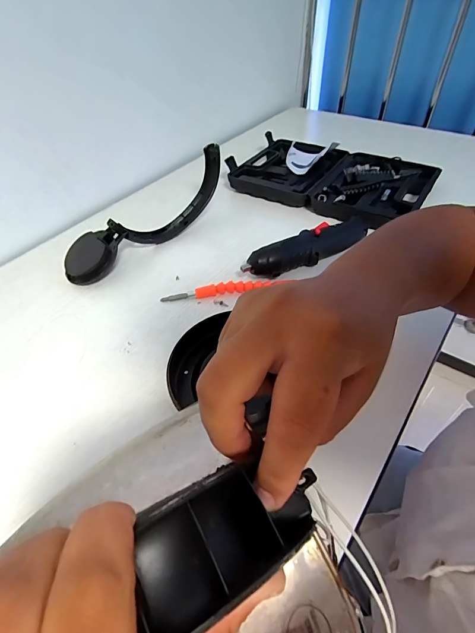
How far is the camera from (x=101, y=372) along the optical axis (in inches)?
15.50

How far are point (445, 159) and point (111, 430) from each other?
3.253ft

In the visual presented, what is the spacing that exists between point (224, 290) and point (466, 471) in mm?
320

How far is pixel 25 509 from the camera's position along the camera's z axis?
11.88 inches

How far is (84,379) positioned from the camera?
387 mm

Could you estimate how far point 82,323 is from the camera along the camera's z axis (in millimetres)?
450

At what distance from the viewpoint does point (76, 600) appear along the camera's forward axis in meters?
0.077

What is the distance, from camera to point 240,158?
0.913m

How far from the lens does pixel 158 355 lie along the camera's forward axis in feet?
1.318

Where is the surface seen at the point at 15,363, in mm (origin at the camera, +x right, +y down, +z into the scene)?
(-270, 57, 411)

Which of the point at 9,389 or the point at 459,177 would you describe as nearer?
the point at 9,389

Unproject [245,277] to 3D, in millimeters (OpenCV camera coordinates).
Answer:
(12, -57, 489)

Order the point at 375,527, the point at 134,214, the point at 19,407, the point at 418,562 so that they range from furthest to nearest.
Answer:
the point at 134,214 → the point at 375,527 → the point at 19,407 → the point at 418,562

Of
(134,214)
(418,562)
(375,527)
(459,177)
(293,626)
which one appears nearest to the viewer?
(293,626)

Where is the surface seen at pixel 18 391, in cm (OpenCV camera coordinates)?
(-24.8, 8.4, 38.3)

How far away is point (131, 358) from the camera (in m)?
0.405

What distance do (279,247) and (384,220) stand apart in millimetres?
193

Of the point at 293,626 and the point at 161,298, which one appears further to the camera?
the point at 161,298

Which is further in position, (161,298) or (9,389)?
(161,298)

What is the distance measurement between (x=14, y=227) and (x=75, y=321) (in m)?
0.239

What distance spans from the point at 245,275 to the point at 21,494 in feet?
1.160

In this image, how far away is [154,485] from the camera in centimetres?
16.0

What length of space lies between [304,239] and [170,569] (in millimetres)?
440
